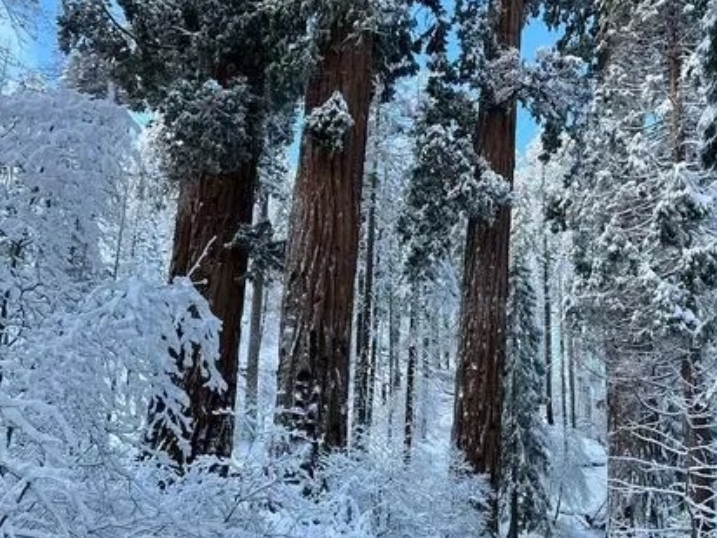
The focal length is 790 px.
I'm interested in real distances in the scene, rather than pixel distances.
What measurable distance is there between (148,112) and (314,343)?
524cm

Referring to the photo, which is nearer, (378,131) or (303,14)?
(303,14)

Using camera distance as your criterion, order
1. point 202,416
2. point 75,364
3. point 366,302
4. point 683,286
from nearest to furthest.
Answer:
1. point 75,364
2. point 202,416
3. point 683,286
4. point 366,302

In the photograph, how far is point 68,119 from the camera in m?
4.43

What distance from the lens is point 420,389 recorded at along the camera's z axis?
43526 mm

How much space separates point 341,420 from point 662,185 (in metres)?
7.94

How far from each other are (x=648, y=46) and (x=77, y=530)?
15011mm

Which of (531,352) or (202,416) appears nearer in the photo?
(202,416)

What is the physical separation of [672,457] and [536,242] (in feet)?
112

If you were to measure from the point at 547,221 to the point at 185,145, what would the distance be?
11.6 m

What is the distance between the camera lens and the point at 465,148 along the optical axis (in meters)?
14.4

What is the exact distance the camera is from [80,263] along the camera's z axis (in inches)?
180

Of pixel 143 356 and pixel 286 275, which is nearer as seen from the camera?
pixel 143 356

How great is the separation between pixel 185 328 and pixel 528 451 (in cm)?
2855

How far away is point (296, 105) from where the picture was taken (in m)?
13.4

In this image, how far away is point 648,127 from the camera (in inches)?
610

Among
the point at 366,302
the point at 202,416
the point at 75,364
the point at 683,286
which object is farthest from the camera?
the point at 366,302

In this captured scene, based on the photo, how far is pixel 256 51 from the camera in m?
11.9

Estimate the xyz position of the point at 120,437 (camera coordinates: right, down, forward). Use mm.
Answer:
(-1201, 870, 4183)

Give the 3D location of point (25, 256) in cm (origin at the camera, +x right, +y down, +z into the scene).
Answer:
(-168, -5, 431)

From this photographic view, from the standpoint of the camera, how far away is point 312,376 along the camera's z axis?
404 inches

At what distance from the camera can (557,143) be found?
50.9 feet

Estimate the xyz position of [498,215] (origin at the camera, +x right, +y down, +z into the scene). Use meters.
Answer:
(2.75, -1.05, 15.27)
